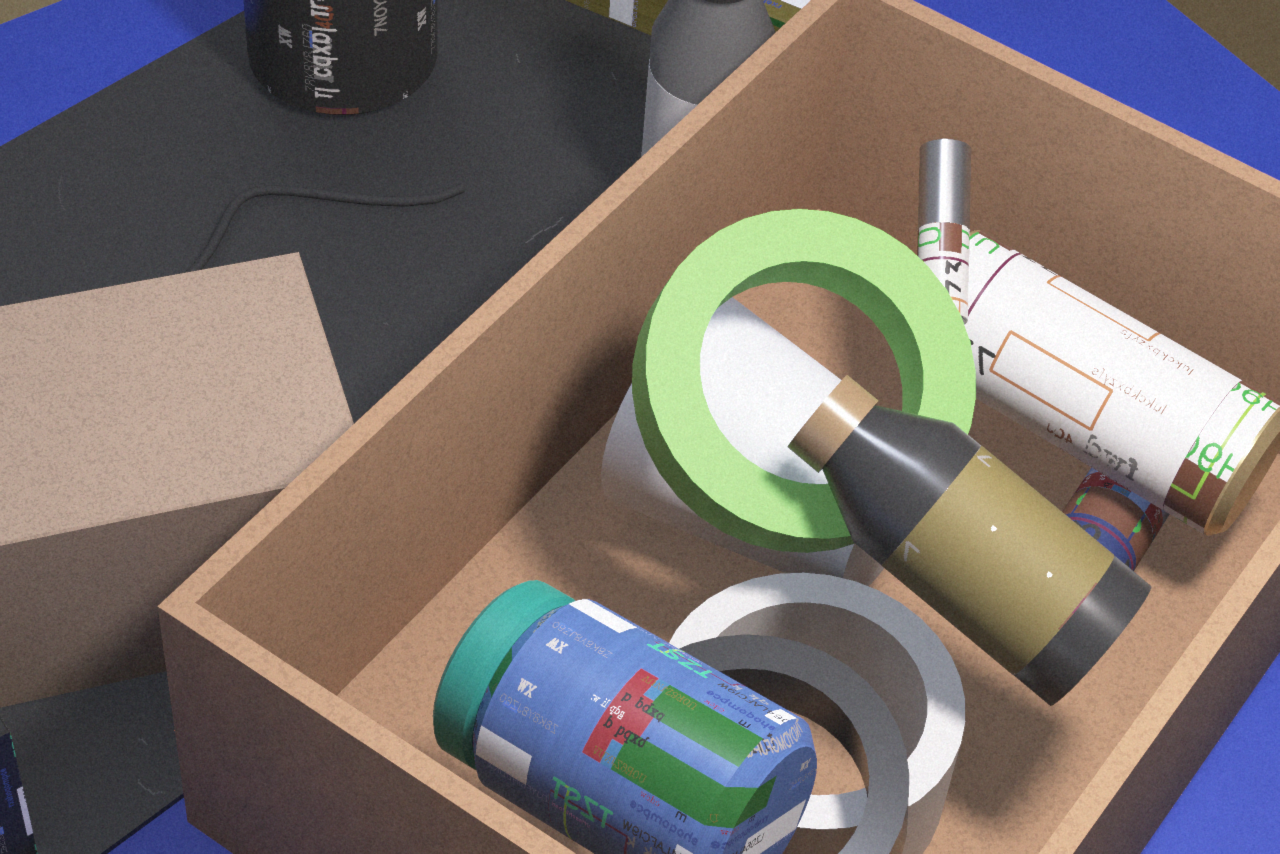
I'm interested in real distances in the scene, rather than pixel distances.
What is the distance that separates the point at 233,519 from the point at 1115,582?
28.4 cm

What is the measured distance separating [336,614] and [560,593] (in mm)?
110

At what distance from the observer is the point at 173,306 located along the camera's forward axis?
89.6cm

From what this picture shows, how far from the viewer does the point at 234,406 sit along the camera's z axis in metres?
0.868

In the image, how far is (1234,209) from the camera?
3.057ft

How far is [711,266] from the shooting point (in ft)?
2.822

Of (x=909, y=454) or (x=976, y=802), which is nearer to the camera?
(x=909, y=454)

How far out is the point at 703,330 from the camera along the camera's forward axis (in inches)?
33.64

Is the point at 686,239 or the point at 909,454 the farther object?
the point at 686,239

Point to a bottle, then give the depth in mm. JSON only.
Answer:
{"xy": [971, 539], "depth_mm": 802}

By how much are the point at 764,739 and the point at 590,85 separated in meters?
0.446

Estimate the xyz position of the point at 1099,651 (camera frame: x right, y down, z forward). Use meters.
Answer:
(0.141, 0.069, 0.798)

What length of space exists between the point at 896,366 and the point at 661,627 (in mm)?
158

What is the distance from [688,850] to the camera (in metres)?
0.729

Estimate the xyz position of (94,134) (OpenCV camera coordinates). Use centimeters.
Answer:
(-22.5, -12.0, 107.4)

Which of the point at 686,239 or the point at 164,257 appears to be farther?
the point at 164,257

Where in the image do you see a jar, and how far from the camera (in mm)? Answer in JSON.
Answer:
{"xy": [619, 732], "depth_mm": 740}

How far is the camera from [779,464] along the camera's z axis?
34.85 inches

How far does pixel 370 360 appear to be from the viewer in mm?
1002
